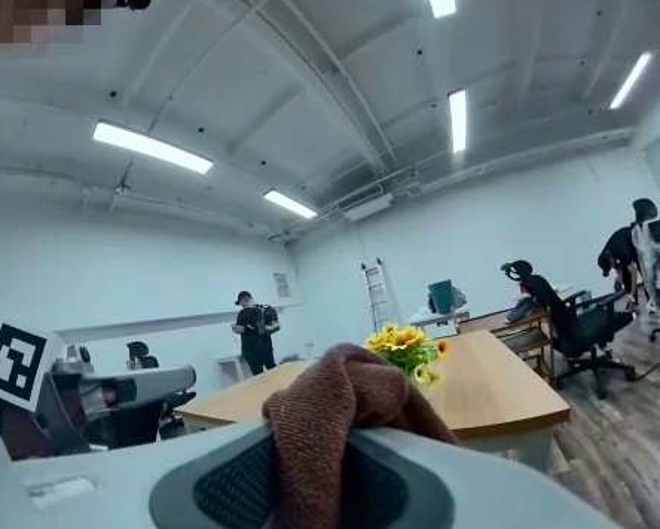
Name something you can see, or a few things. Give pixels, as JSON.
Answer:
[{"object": "cloth", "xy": [327, 442]}]

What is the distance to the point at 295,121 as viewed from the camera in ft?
9.27

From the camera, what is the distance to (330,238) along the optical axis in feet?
17.55

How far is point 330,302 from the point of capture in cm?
511.5

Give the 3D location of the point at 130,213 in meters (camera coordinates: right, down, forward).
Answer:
(-2.794, -0.852, 2.500)

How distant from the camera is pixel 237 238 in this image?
4.23m

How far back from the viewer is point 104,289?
1.93 m

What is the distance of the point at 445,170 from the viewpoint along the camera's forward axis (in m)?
3.92

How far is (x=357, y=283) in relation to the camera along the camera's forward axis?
4902 mm

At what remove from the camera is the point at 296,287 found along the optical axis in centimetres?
543.2

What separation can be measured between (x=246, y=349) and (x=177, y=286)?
140.0 centimetres

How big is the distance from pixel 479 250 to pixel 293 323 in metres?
4.08

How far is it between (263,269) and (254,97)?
3181 mm

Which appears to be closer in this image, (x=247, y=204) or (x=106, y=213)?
(x=106, y=213)

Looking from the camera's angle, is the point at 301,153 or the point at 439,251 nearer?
the point at 301,153

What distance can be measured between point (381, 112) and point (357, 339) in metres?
4.24

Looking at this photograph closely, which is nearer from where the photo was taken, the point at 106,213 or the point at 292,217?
the point at 106,213

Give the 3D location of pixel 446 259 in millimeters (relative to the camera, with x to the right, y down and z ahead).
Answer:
(2232, -147, 4133)
